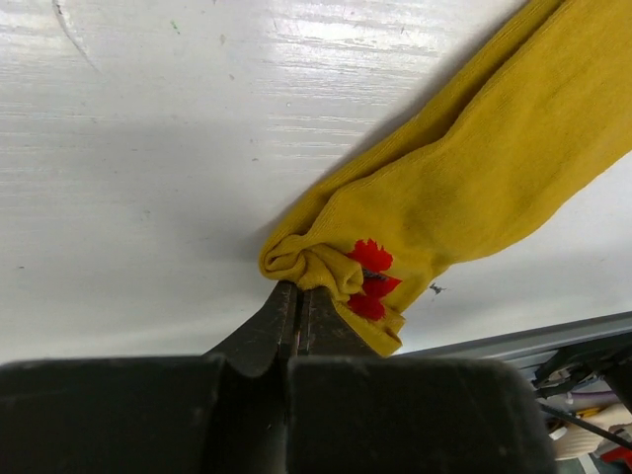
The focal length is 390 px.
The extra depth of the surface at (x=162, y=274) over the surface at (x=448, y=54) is 33 mm.
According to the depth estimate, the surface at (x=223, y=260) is 143 mm from the camera.
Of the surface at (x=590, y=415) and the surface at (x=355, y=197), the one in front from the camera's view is the surface at (x=355, y=197).
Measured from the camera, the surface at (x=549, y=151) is 136 mm away.
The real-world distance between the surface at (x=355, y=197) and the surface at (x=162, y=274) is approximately 75 mm.
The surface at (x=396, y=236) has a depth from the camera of 147 mm.
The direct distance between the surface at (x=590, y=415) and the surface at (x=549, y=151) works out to 663 mm.
